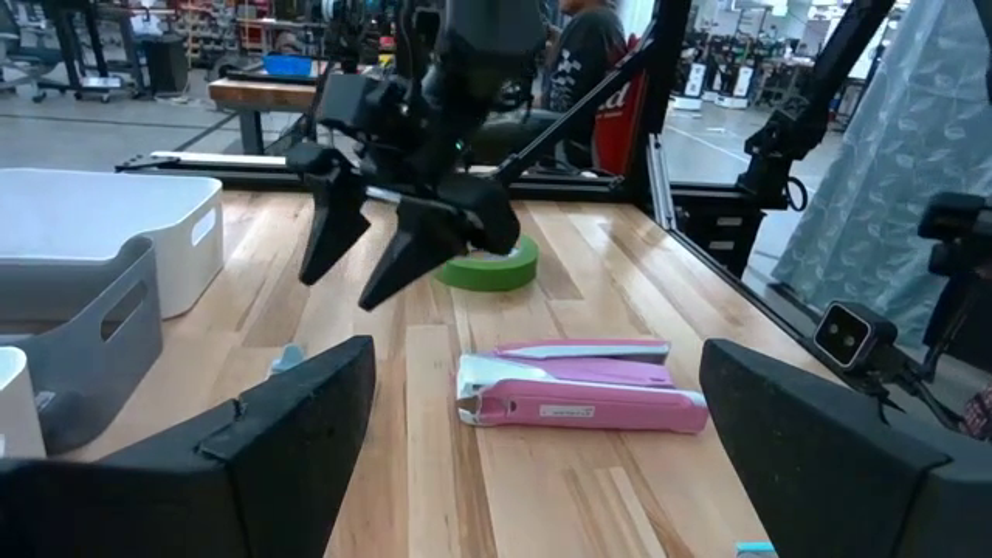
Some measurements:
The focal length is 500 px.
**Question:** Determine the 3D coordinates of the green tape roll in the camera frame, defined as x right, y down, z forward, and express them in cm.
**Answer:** -1.5, -1.2, 50.0

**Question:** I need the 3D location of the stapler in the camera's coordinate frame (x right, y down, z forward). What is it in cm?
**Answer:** 6.4, 6.7, 34.2

